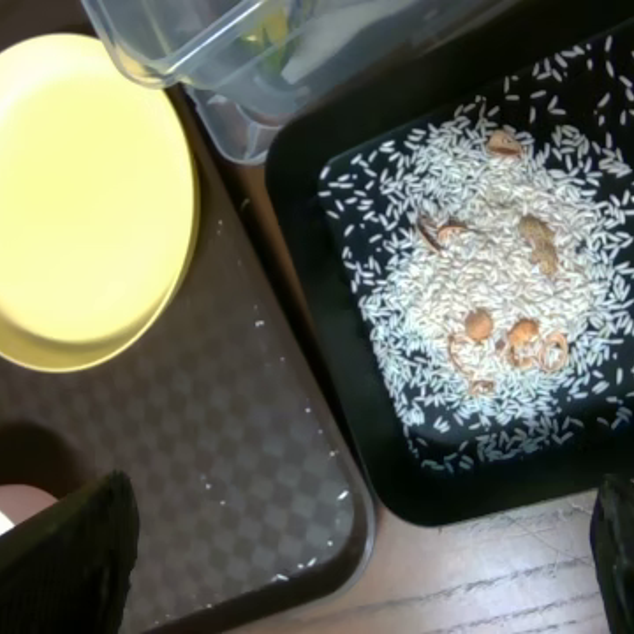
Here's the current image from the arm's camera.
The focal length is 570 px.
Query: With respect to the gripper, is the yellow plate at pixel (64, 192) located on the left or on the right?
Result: left
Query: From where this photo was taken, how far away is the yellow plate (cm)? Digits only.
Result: 33.4
